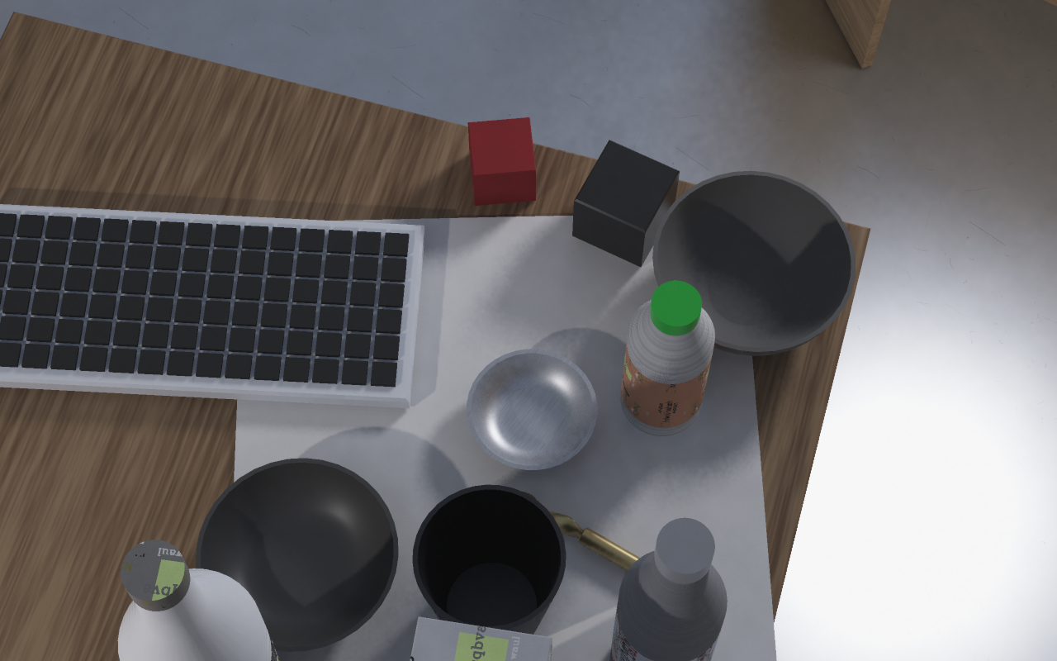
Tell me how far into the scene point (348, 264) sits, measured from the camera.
1.30 m
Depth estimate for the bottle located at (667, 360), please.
1.17 m
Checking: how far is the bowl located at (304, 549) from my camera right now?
1.23 m
